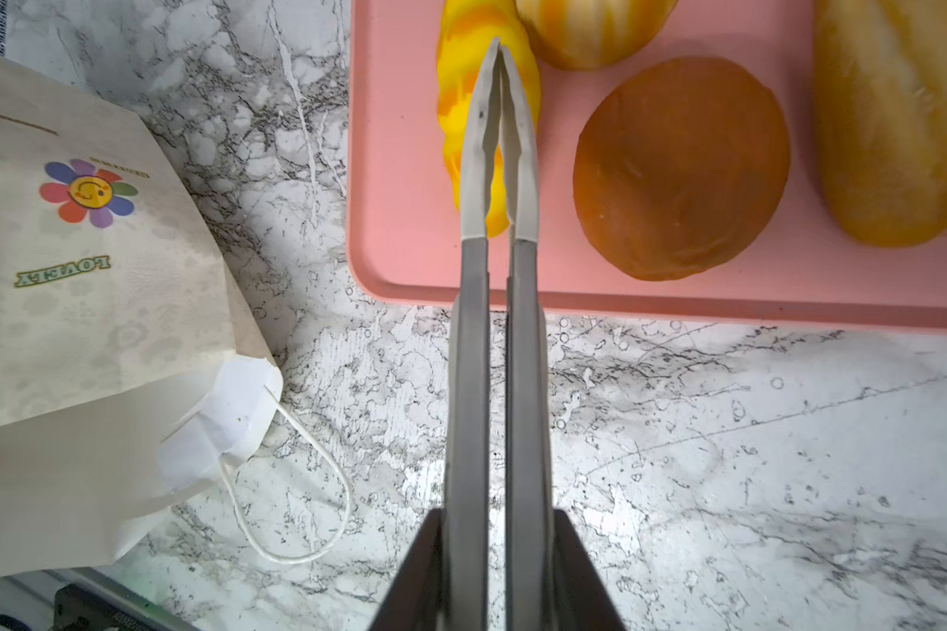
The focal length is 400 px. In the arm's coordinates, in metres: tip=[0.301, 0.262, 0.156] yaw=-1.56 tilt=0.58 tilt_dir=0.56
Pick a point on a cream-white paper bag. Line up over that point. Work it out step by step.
Cream-white paper bag: pixel (70, 320)
Spot straight below the gripper: (496, 534)
Gap right in the image ≈ -0.242 m
Gap up in the image ≈ 0.047 m
Image right, in the arm's axes = (cos(yaw), sin(yaw)) = (cos(-1.56), sin(-1.56)) = (0.011, -1.000)
Image up, in the arm's axes = (-sin(yaw), cos(yaw)) = (1.000, 0.011)
Move = gap right × image right + gap up × image up = -0.242 × (0.011, -1.000) + 0.047 × (1.000, 0.011) = (0.044, 0.243) m
New position = tip + move = (0.301, 0.262) + (0.044, 0.243) = (0.345, 0.505) m
Distance to move = √(0.044² + 0.243²) = 0.247 m
Lined up before moving (within 0.02 m)? 0.247 ≥ 0.02, so no
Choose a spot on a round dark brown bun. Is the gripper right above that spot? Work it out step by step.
Round dark brown bun: pixel (682, 166)
Spot straight below the gripper: (496, 534)
Gap right in the image ≈ 0.052 m
Gap up in the image ≈ 0.106 m
Image right, in the arm's axes = (cos(yaw), sin(yaw)) = (cos(-1.56), sin(-1.56)) = (0.011, -1.000)
Image up, in the arm's axes = (-sin(yaw), cos(yaw)) = (1.000, 0.011)
Move = gap right × image right + gap up × image up = 0.052 × (0.011, -1.000) + 0.106 × (1.000, 0.011) = (0.107, -0.051) m
New position = tip + move = (0.301, 0.262) + (0.107, -0.051) = (0.408, 0.211) m
Distance to move = √(0.107² + (-0.051)²) = 0.119 m
Lined up (within 0.02 m)? 0.119 ≥ 0.02, so no
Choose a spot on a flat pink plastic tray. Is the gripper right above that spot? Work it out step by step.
Flat pink plastic tray: pixel (404, 222)
Spot straight below the gripper: (496, 534)
Gap right in the image ≈ -0.109 m
Gap up in the image ≈ 0.105 m
Image right, in the arm's axes = (cos(yaw), sin(yaw)) = (cos(-1.56), sin(-1.56)) = (0.011, -1.000)
Image up, in the arm's axes = (-sin(yaw), cos(yaw)) = (1.000, 0.011)
Move = gap right × image right + gap up × image up = -0.109 × (0.011, -1.000) + 0.105 × (1.000, 0.011) = (0.104, 0.110) m
New position = tip + move = (0.301, 0.262) + (0.104, 0.110) = (0.405, 0.372) m
Distance to move = √(0.104² + 0.110²) = 0.151 m
Lined up (within 0.02 m)? 0.151 ≥ 0.02, so no
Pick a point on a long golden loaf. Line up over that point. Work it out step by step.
Long golden loaf: pixel (909, 99)
Spot straight below the gripper: (496, 534)
Gap right in the image ≈ 0.127 m
Gap up in the image ≈ 0.121 m
Image right, in the arm's axes = (cos(yaw), sin(yaw)) = (cos(-1.56), sin(-1.56)) = (0.011, -1.000)
Image up, in the arm's axes = (-sin(yaw), cos(yaw)) = (1.000, 0.011)
Move = gap right × image right + gap up × image up = 0.127 × (0.011, -1.000) + 0.121 × (1.000, 0.011) = (0.122, -0.126) m
New position = tip + move = (0.301, 0.262) + (0.122, -0.126) = (0.423, 0.136) m
Distance to move = √(0.122² + (-0.126)²) = 0.175 m
Lined up before moving (within 0.02 m)? 0.175 ≥ 0.02, so no
